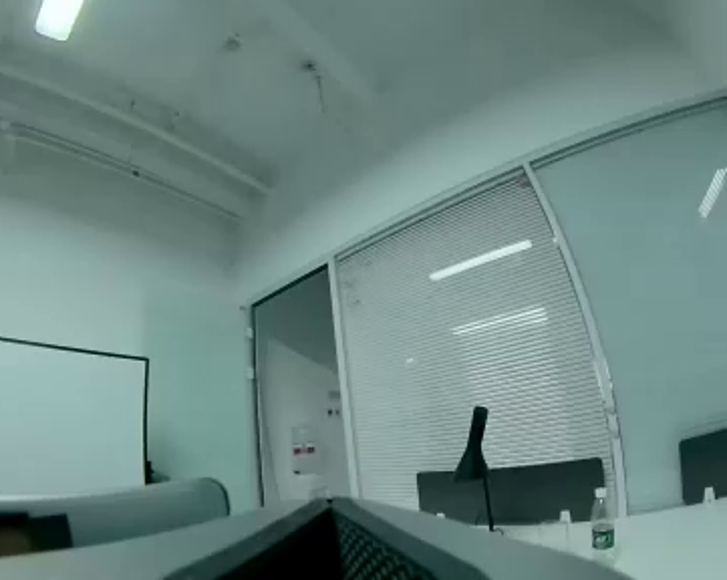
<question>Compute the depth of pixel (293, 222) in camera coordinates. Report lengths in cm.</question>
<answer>233.8 cm</answer>
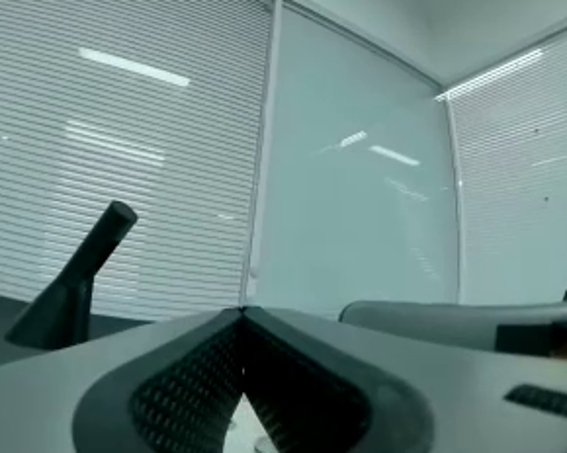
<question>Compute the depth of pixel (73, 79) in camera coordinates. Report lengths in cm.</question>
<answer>65.8 cm</answer>
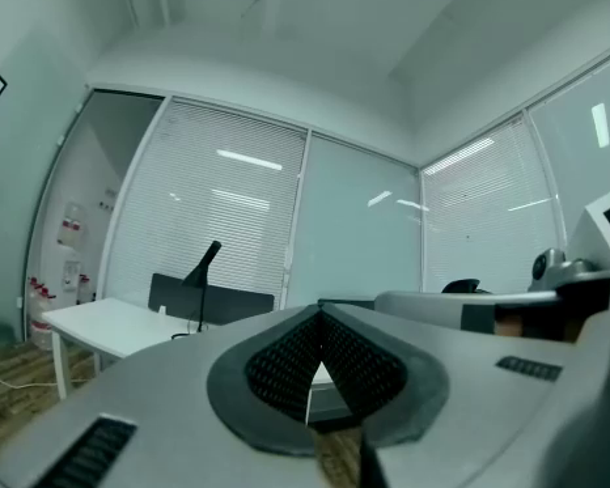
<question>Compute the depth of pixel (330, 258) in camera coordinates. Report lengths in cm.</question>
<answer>146.8 cm</answer>
